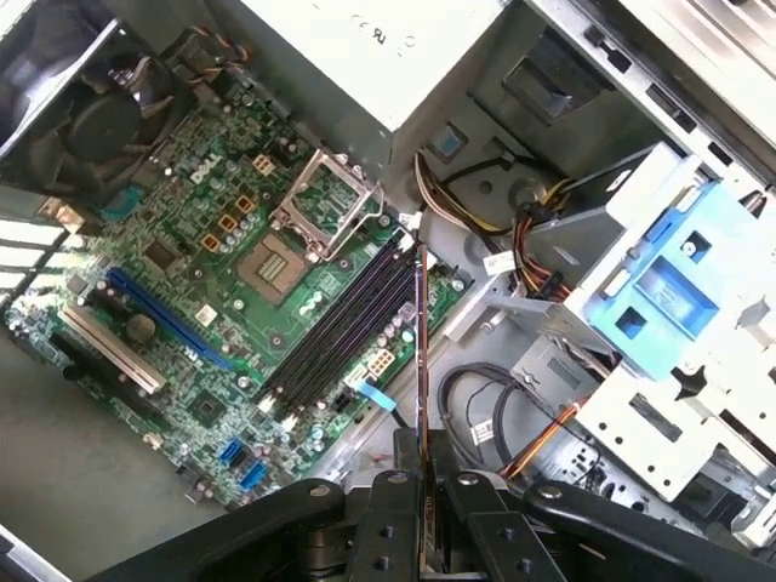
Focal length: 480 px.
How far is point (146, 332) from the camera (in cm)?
34.2
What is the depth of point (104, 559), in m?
0.252
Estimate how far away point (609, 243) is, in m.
0.239
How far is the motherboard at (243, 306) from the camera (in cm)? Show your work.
True size ≈ 25.0 cm
Edges: (133, 430), (361, 176)
Size in pixels = √((361 − 133)² + (430 − 176)²) = 341 px
Distance = focal length × true size ÷ size in pixels = 480 × 25.0 ÷ 341 = 35.2 cm
